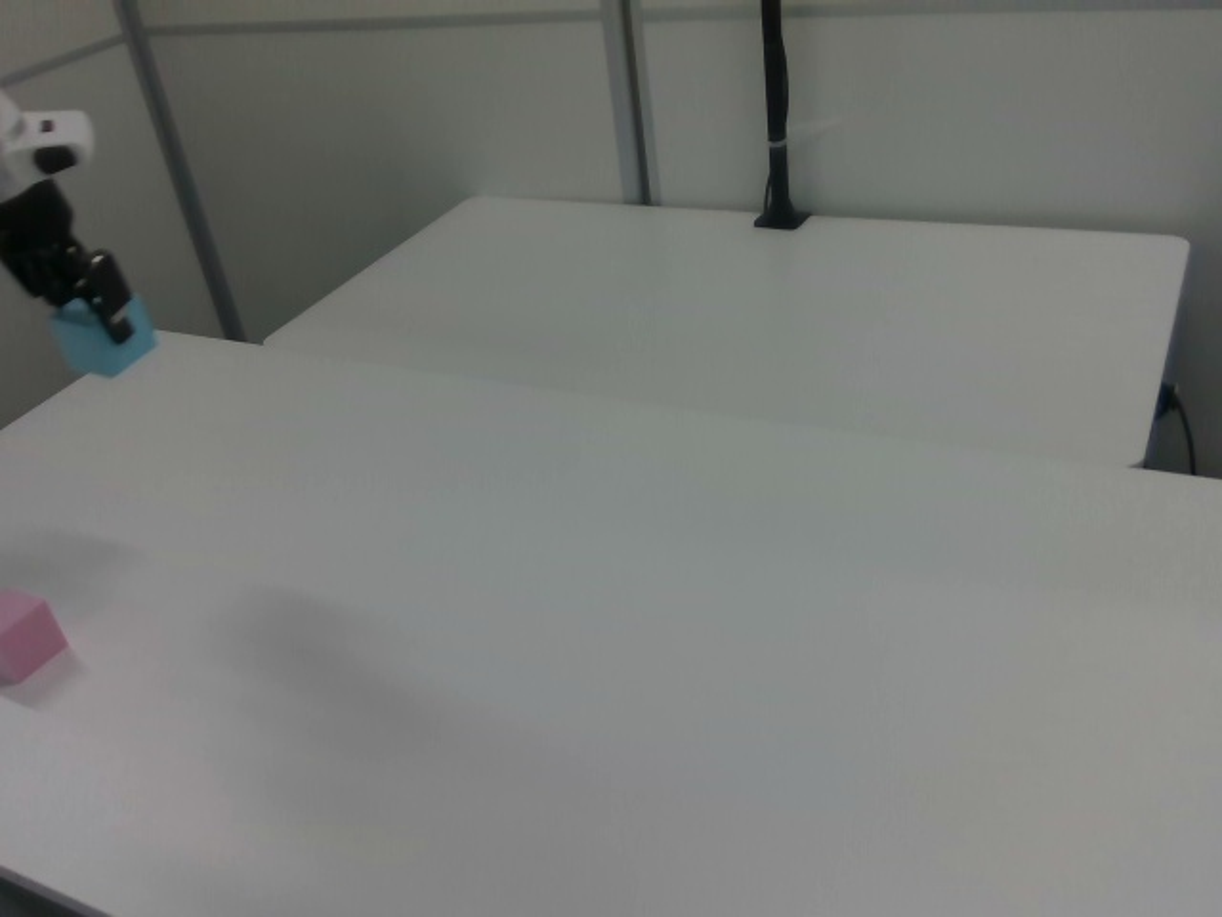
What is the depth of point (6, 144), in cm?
97.1
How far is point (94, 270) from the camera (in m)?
1.043
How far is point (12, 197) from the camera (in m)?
1.003
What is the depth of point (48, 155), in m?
0.986
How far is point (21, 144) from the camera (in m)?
0.974
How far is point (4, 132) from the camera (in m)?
0.969
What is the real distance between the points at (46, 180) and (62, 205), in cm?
2.5
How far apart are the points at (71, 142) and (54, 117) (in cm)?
4.7
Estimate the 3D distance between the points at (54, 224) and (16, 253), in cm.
4.2
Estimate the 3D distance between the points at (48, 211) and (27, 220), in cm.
2.0
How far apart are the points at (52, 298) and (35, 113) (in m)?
0.183
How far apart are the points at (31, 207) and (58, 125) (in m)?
0.075
